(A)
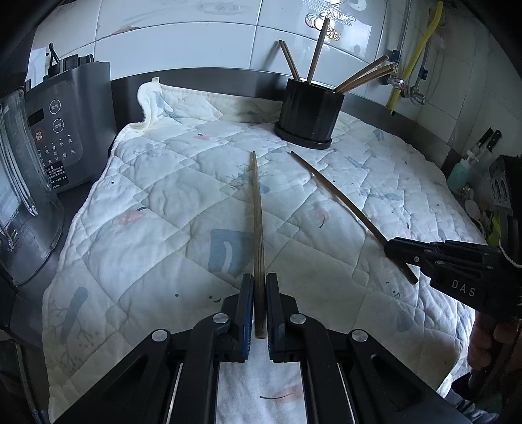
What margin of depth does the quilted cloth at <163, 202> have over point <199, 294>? 5.2 centimetres.
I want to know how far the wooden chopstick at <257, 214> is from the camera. 17.4 centimetres.
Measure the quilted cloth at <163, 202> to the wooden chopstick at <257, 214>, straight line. 9.0 centimetres.
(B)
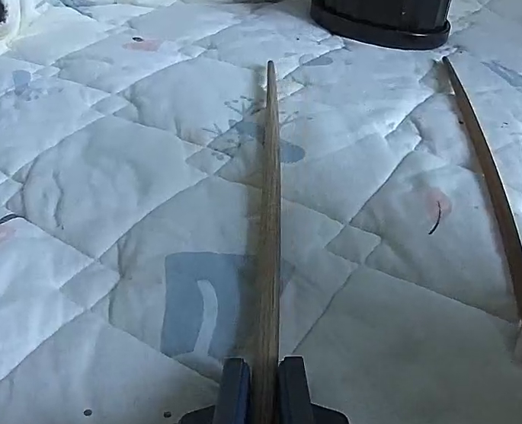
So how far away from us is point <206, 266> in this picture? 15.6 centimetres.
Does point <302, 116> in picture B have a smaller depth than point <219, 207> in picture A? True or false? False.
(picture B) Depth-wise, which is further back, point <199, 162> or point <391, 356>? Point <199, 162>.
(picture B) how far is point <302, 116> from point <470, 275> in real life 11.7 centimetres.
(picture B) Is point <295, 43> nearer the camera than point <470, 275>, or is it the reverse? Point <470, 275>.
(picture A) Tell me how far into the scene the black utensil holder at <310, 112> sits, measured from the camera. 28.3 centimetres.
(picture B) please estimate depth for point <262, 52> 29.2 centimetres.
